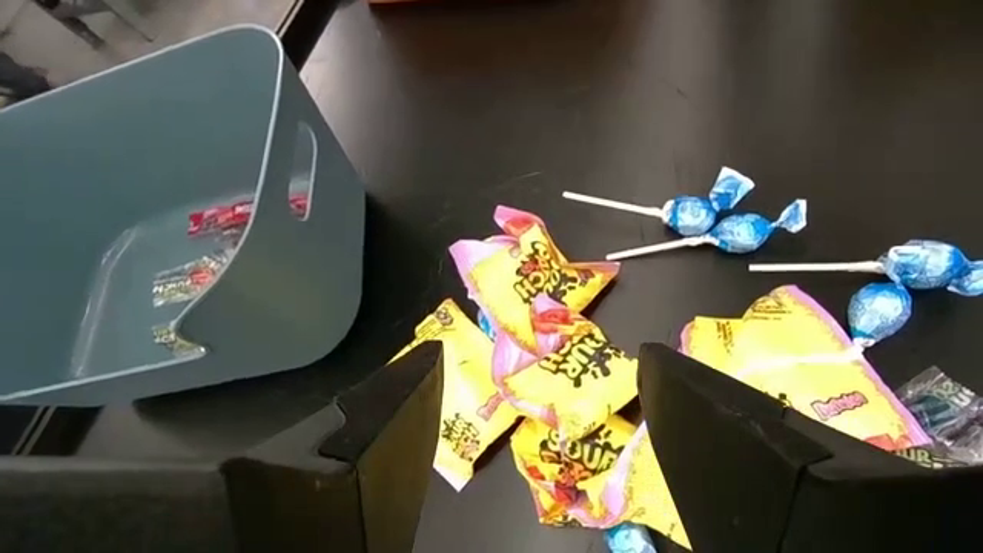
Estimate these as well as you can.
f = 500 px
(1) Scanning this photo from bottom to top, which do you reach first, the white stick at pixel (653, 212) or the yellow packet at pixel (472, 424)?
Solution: The yellow packet
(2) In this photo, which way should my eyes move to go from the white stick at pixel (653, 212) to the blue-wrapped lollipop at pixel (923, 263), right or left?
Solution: Right
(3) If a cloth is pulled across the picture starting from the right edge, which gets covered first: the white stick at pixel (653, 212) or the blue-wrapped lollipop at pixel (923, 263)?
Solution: The blue-wrapped lollipop
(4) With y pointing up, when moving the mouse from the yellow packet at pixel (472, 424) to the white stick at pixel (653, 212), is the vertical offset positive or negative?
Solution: Positive
